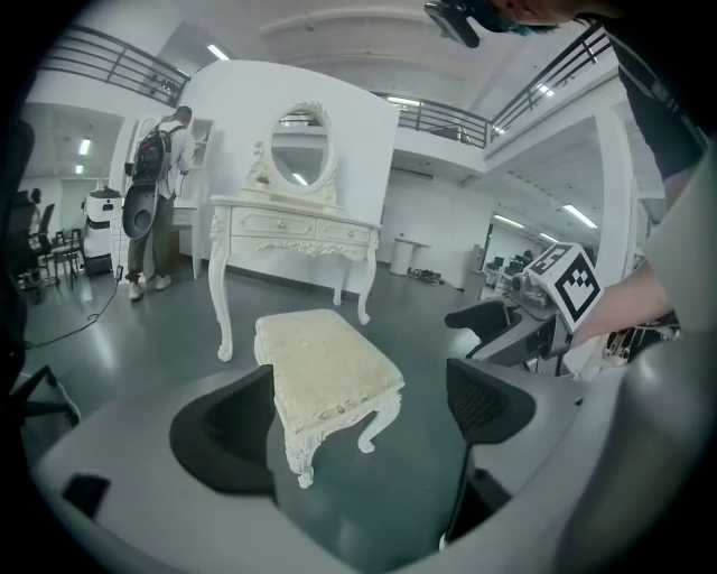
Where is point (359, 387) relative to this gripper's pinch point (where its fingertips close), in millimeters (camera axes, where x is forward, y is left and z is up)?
(172, 13, -136)

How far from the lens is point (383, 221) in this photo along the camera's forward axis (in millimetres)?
3941

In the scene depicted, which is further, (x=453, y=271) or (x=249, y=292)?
(x=453, y=271)

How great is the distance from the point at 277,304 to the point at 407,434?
1318 mm

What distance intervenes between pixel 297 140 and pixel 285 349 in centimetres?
136.2

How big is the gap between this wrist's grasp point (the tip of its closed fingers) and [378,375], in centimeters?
24.8

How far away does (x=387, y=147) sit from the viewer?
1348mm

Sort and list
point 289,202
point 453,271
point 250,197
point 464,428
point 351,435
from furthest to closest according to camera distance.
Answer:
1. point 453,271
2. point 289,202
3. point 250,197
4. point 351,435
5. point 464,428

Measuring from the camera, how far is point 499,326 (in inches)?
8.06

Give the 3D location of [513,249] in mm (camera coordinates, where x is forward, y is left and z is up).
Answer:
(5028, -5683, 1295)

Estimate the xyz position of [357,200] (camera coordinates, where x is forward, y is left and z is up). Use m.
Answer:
(1.489, 0.034, 0.785)

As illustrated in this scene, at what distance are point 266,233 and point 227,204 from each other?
199mm

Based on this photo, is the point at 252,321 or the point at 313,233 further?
the point at 252,321

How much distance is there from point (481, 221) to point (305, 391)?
5175mm

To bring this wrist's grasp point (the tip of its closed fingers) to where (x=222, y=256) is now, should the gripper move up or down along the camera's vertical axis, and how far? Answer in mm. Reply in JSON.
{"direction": "up", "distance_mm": 169}

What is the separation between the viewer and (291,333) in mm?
390

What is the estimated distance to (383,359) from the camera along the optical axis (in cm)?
36.7

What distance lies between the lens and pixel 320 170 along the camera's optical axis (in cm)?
116.5

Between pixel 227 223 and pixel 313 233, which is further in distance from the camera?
pixel 313 233

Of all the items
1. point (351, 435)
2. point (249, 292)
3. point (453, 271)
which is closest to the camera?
point (351, 435)

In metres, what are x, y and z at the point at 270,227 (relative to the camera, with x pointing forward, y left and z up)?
(0.672, 0.399, 0.251)

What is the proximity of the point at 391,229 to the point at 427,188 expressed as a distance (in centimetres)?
135.6

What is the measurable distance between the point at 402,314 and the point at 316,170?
151.1 cm

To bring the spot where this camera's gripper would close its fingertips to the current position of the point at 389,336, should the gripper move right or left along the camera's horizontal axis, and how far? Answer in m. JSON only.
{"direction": "right", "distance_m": 0.203}

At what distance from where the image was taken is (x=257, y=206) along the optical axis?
59.9 cm

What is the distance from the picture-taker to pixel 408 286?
289.4 cm

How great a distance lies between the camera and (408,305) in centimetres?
197.5
